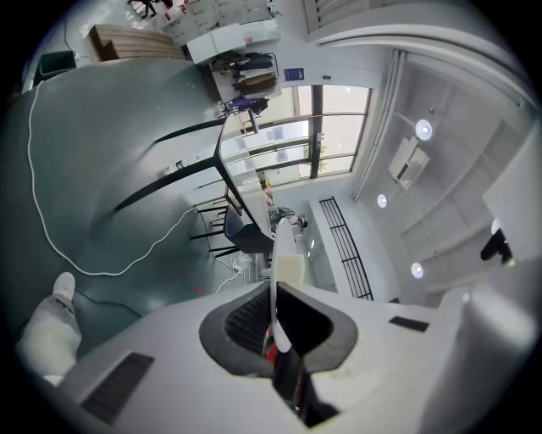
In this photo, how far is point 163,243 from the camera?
785mm

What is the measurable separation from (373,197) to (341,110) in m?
4.13

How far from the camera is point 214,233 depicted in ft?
3.53

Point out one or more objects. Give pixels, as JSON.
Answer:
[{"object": "plate", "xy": [277, 254]}]

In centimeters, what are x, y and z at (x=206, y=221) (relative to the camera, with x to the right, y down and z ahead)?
(-80.9, 5.0, 142.7)

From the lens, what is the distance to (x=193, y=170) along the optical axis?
48.7 centimetres

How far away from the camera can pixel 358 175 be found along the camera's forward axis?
16.419 ft

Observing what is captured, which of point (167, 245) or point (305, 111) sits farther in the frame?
point (305, 111)

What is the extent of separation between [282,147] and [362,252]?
16.880ft

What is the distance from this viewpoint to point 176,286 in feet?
2.57

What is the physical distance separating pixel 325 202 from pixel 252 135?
4.49m

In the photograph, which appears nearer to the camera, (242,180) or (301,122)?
(242,180)

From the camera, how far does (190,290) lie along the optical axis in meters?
0.91

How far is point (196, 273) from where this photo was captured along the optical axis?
104.9cm

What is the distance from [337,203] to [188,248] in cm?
638.1

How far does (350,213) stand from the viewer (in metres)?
5.55

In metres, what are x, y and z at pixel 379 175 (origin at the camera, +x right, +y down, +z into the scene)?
(4.606, -1.809, 4.456)
